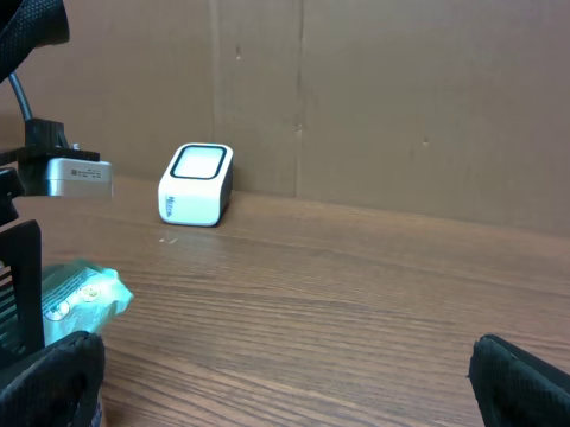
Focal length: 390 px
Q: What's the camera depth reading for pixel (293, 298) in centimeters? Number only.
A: 41.0
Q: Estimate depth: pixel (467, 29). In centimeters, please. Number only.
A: 49.0
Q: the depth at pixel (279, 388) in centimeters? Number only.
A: 30.6
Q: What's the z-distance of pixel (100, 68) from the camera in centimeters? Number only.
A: 67.3
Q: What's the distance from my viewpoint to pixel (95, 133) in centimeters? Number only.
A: 73.3
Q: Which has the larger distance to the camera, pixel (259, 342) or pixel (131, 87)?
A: pixel (131, 87)
